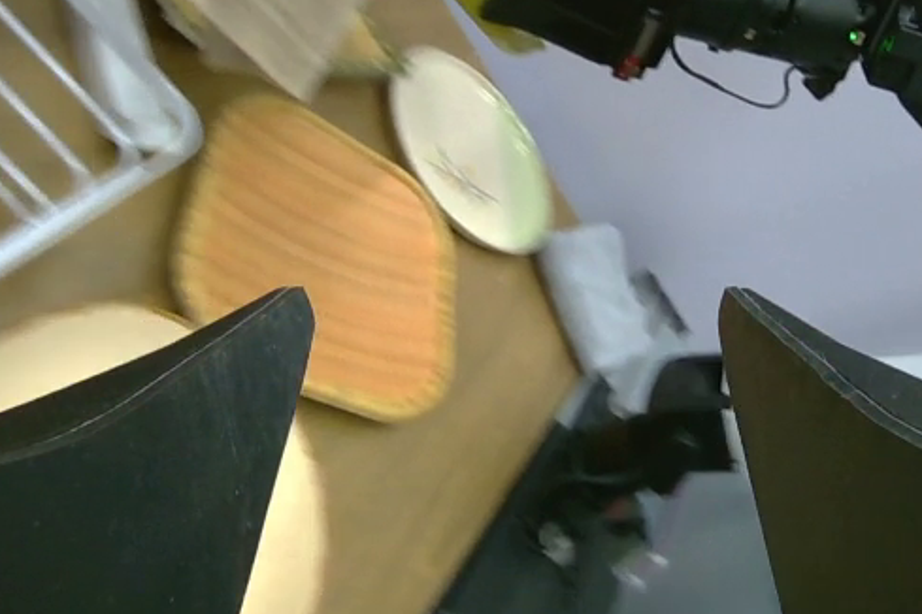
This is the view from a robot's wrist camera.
Measured only along the gripper's pointing direction, how far away from the fingertips is the orange woven plate @ (293, 206)? I need it in m. Leave out the unit. -> 0.23
Sideways move to line up with the orange woven plate @ (293, 206), please. I need it in m. Leave out the unit. Count right as positive. -> -0.16
